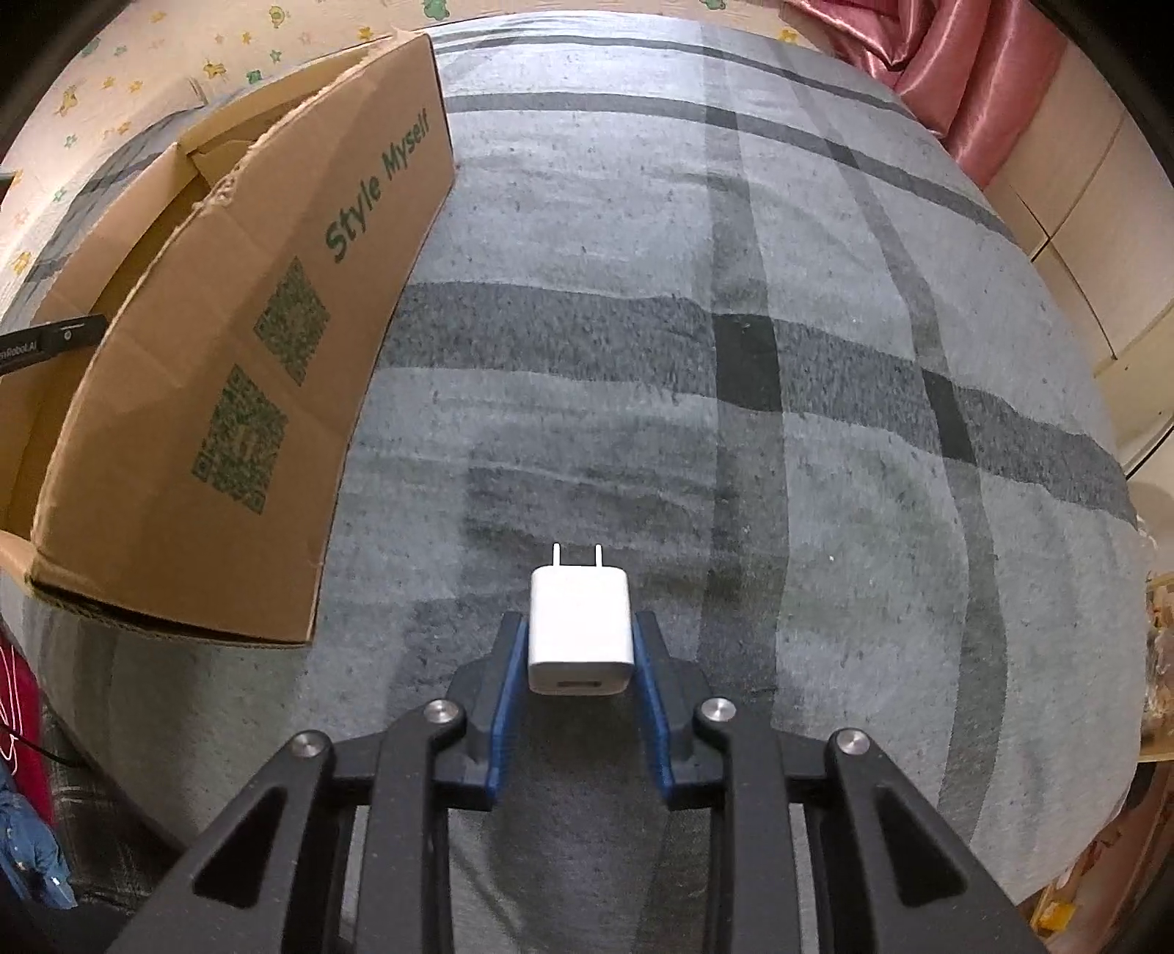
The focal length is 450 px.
After a vertical flip of this frame, where would the box near <210, 528> appear: left or right?
1. right
2. left

2

To move the box near <210, 528> away from the middle of the image, do I slide it left or right?
1. left
2. right

1

